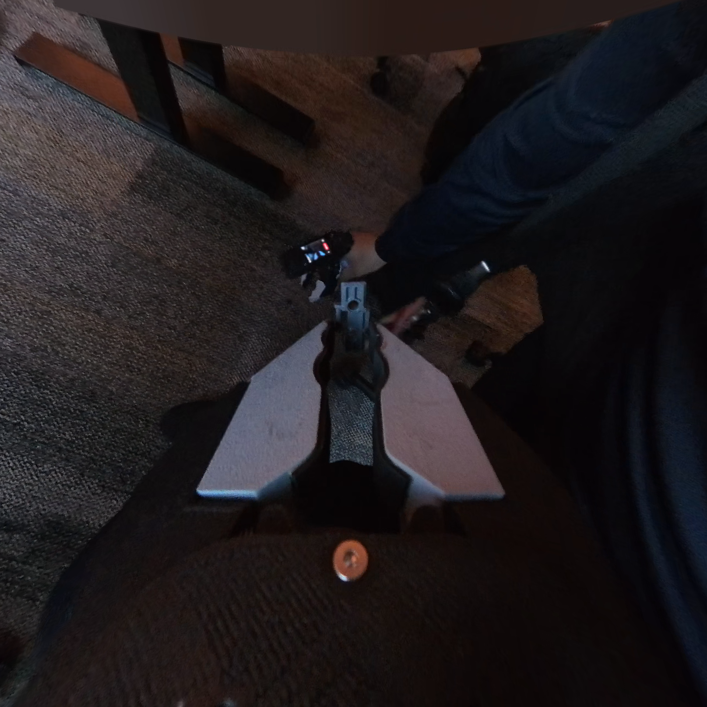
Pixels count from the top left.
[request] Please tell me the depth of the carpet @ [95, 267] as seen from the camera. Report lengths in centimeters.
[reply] around 60.7 cm
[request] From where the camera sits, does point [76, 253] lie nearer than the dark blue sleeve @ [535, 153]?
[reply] no
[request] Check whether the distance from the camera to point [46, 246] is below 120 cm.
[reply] yes
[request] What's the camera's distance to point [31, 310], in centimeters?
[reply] around 56.5 cm
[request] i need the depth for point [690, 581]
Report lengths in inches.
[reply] around 5.7 in
